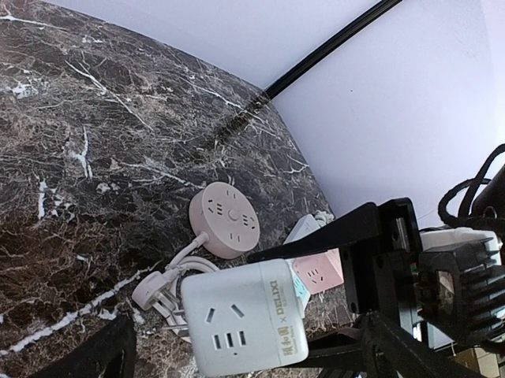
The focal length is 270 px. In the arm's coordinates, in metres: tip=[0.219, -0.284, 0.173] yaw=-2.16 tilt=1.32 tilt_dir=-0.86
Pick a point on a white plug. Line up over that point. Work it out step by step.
White plug: at (245, 311)
Where the gripper would land: (108, 356)
Offset right in the image ≈ 0.015 m
Offset up in the image ≈ 0.017 m
Image right, in the arm's axes = (cos(yaw), sin(yaw)) = (cos(-2.16), sin(-2.16)) = (-0.556, -0.831)
Image up, in the arm's axes = (-sin(yaw), cos(yaw)) = (0.831, -0.556)
Move = offset right × image right + offset up × image up = 0.015 × (-0.556, -0.831) + 0.017 × (0.831, -0.556) = (0.006, -0.022) m
New position = tip + move = (0.219, -0.284) + (0.006, -0.022) = (0.225, -0.306) m
Length of the move = √(0.006² + (-0.022)²) = 0.023 m
Already lined up (within 0.02 m)? 0.023 ≥ 0.02, so no
